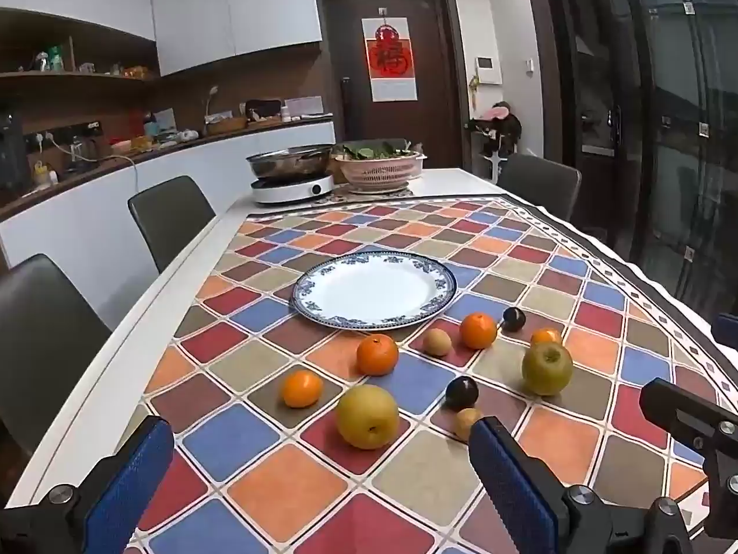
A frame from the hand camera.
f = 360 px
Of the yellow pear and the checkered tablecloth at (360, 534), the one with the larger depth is the yellow pear.
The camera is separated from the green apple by 256 millimetres.
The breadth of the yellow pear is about 48 millimetres.
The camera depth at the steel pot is 935 millimetres.
